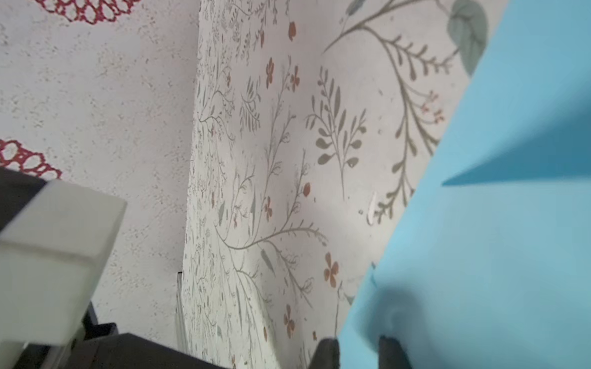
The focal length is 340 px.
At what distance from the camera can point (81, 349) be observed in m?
0.151

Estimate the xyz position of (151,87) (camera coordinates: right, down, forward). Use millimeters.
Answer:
(-236, -158, 626)

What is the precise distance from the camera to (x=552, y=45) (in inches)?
2.11

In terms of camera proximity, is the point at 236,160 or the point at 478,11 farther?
the point at 236,160

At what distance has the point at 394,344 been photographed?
0.086 meters

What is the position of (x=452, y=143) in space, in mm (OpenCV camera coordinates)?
(39, -9, 76)

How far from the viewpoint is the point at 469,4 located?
7.1cm

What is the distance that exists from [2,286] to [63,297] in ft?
0.038

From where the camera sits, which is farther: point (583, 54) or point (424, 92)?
point (424, 92)

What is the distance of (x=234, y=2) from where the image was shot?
31.9 cm

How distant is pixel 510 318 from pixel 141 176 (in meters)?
0.674

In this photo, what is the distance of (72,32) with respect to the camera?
57.4 cm

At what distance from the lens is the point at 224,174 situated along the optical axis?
0.334 metres

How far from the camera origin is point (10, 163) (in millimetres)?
600

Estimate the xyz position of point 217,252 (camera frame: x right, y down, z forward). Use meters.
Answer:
(-0.072, 0.062, 0.356)

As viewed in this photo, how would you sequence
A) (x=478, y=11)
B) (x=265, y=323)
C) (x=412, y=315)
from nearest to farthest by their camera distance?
(x=478, y=11), (x=412, y=315), (x=265, y=323)

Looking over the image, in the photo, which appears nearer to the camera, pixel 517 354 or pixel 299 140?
pixel 517 354

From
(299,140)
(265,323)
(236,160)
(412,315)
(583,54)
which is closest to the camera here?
(583,54)

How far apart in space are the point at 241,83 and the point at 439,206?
0.771ft

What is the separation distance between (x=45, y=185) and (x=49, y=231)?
1.9 cm

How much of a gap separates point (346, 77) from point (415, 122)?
44 millimetres

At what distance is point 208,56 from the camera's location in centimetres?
45.5

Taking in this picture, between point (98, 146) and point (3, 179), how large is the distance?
58.0 cm
